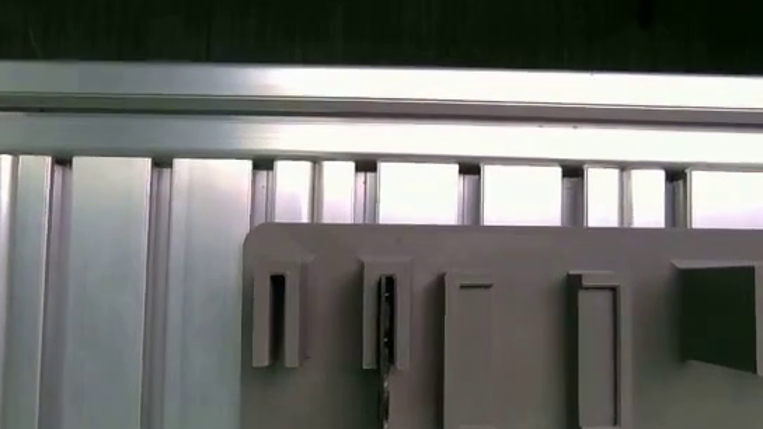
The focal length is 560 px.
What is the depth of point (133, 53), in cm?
103.2
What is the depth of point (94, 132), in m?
0.21
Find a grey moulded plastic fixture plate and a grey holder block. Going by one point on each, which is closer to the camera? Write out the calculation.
Grey moulded plastic fixture plate: pixel (586, 403), depth ≈ 19.2 cm
Grey holder block: pixel (738, 307), depth ≈ 17.2 cm
Compare the depths: 17.2 < 19.2
Closer: grey holder block
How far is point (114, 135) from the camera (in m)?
0.21
